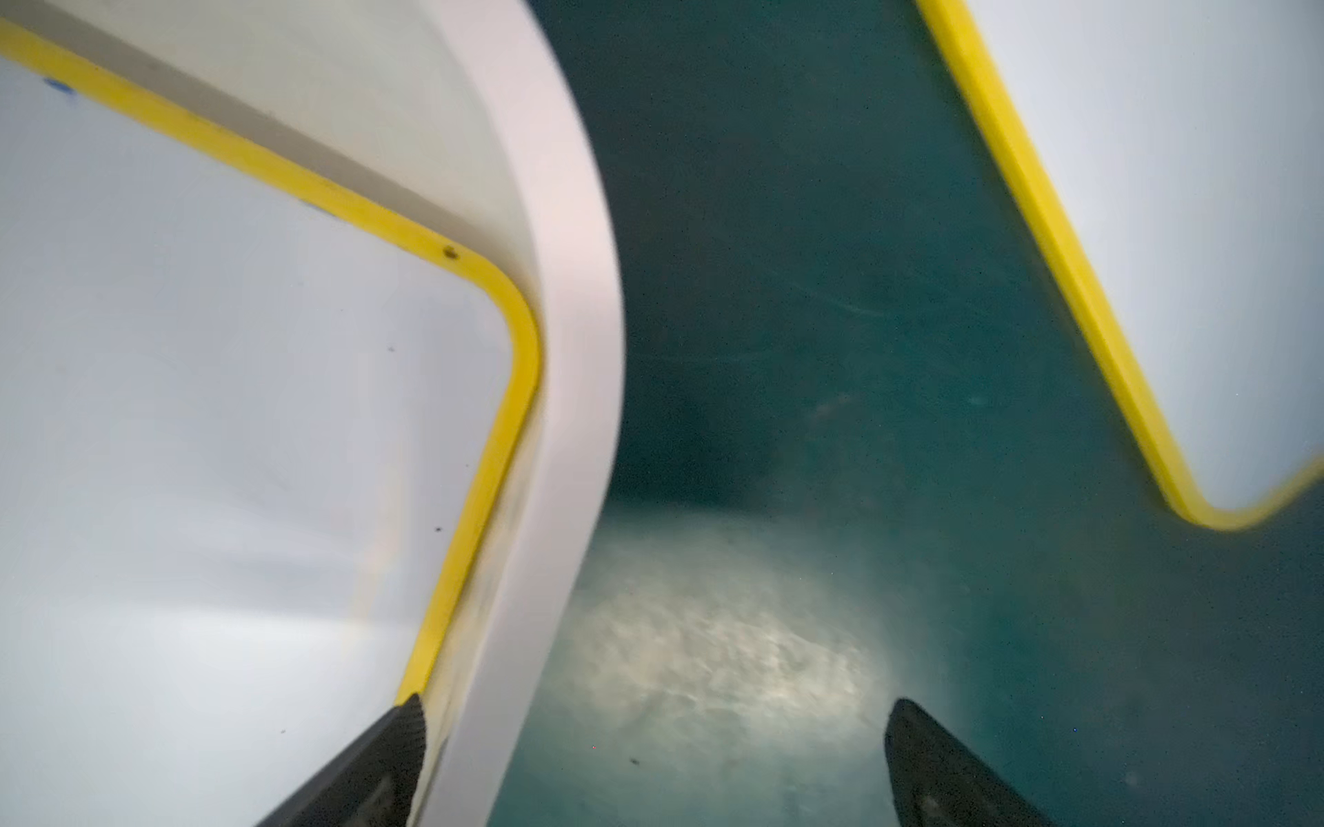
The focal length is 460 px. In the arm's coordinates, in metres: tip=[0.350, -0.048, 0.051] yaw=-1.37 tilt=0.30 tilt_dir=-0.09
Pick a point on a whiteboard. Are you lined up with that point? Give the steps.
Whiteboard: pixel (255, 377)
Where the gripper would land: (642, 595)
Error right in the picture ≈ -0.088 m
Error up in the picture ≈ 0.061 m
Picture right, in the arm's axes = (cos(yaw), sin(yaw)) = (cos(-1.37), sin(-1.37)) = (0.199, -0.980)
Picture up, in the arm's axes = (-sin(yaw), cos(yaw)) = (0.980, 0.199)
Move = error right × picture right + error up × picture up = -0.088 × (0.199, -0.980) + 0.061 × (0.980, 0.199) = (0.042, 0.098) m
Target = tip + move = (0.350, -0.048) + (0.042, 0.098) = (0.392, 0.050) m
Distance to move = √(0.042² + 0.098²) = 0.107 m
Lined up (within 0.02 m)? 0.107 ≥ 0.02, so no
